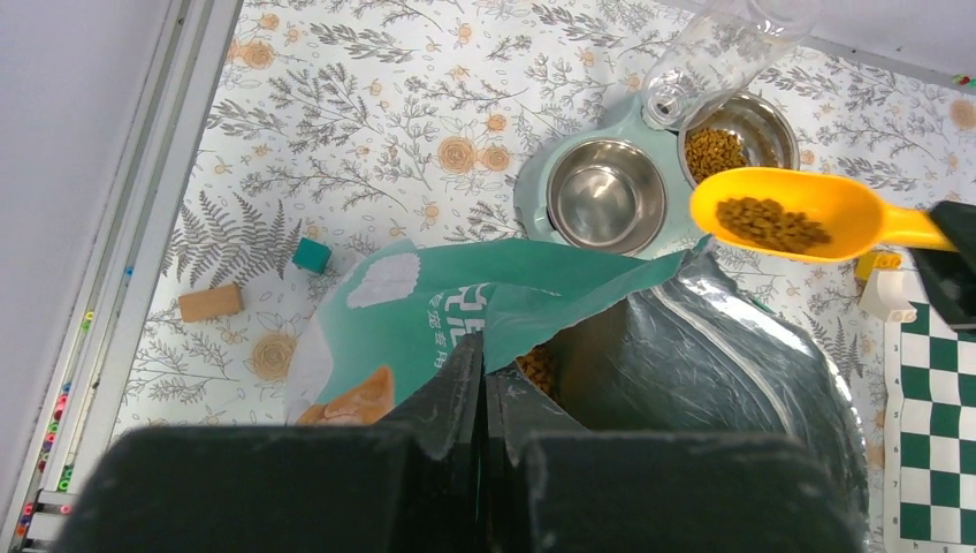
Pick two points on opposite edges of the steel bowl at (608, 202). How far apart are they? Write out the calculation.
Physical span ≈ 11.6 cm
Edge pixels: (548, 185), (665, 204)
Apparent span = √((665 - 548)² + (204 - 185)²) = 119 px
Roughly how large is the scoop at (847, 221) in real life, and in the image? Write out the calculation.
Physical span ≈ 15.6 cm
Edge pixels: (691, 202), (941, 233)
Apparent span = √((941 - 691)² + (233 - 202)²) = 252 px
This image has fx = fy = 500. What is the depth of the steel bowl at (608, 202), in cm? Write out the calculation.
Distance = focal length · physical span / apparent span = 500 · 11.6 / 119 = 48.7 cm
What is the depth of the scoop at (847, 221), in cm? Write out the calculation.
Distance = focal length · physical span / apparent span = 500 · 15.6 / 252 = 31.0 cm
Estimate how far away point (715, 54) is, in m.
0.378
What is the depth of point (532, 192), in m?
0.476
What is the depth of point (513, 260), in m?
0.178
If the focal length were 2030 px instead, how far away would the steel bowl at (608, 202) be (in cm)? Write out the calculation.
Distance = focal length · physical span / apparent span = 2030 · 11.6 / 119 = 197.9 cm
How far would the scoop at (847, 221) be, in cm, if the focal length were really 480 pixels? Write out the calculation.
Distance = focal length · physical span / apparent span = 480 · 15.6 / 252 = 29.7 cm
